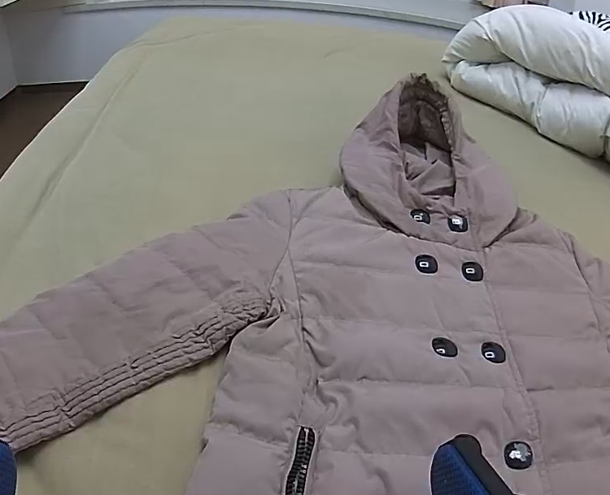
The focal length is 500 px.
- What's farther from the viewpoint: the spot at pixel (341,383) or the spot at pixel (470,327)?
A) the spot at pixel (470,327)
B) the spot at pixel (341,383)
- A) the spot at pixel (470,327)
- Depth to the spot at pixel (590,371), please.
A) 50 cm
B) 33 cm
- A) 50 cm
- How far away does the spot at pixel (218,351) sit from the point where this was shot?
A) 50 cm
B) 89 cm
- A) 50 cm
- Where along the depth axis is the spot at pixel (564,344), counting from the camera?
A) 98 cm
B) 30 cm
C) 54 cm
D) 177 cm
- C) 54 cm
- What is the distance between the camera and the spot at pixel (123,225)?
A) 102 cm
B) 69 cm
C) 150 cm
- B) 69 cm
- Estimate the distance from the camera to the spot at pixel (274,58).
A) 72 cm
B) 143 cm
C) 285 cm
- B) 143 cm
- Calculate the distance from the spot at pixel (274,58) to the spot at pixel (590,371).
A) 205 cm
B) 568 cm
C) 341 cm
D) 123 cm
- D) 123 cm
